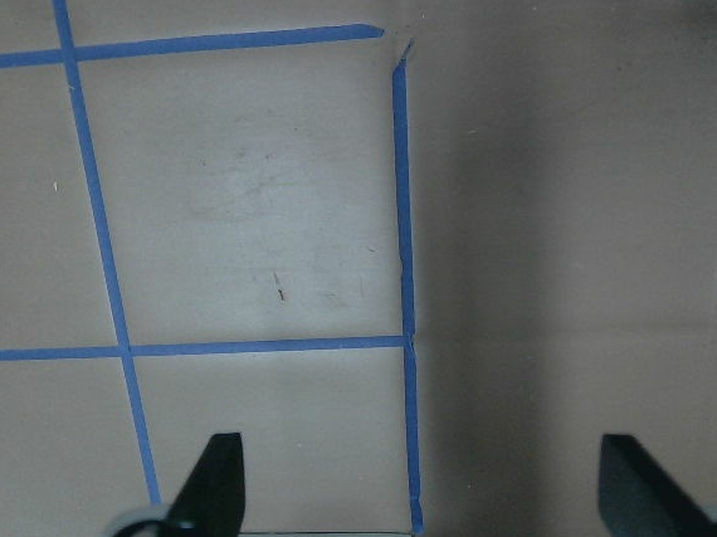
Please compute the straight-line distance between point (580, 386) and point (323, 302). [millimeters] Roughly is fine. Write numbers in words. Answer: Two hundred twenty-three millimetres
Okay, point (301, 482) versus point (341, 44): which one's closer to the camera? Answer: Point (341, 44)
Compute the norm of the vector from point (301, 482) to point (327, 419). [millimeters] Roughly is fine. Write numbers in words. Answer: Seventy millimetres
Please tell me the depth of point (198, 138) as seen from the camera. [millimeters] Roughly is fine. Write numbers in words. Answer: Four hundred forty-two millimetres
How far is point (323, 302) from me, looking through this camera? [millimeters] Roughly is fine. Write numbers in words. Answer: Four hundred seventy-five millimetres
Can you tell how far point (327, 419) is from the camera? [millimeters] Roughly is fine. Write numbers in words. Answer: Five hundred seven millimetres
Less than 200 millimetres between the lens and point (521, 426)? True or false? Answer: False
